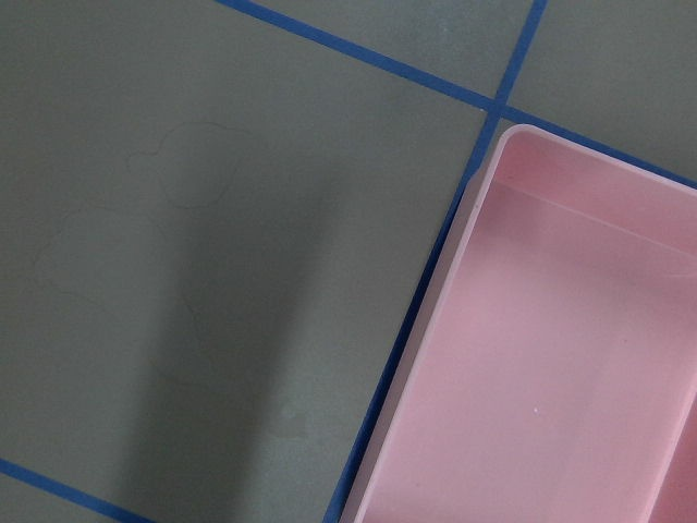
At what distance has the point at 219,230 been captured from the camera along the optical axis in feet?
1.260

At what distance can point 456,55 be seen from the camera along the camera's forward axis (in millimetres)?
387

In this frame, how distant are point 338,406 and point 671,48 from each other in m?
0.377

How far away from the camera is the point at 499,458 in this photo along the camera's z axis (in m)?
0.382

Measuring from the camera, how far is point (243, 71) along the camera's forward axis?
385 millimetres

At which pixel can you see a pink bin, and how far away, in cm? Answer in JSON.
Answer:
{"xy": [566, 360], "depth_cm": 38.3}

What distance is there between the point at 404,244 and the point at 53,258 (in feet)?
0.878

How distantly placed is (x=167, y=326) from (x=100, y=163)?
0.134 m

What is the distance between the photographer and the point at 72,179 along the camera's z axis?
384 millimetres

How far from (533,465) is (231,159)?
32.7 centimetres

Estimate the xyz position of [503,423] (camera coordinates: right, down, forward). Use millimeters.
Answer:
(117, 124, 382)

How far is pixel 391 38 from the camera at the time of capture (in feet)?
1.268

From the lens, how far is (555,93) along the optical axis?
387 mm

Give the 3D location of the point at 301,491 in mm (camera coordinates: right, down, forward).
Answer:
(-37, 176, 382)

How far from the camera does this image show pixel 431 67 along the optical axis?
1.267 feet
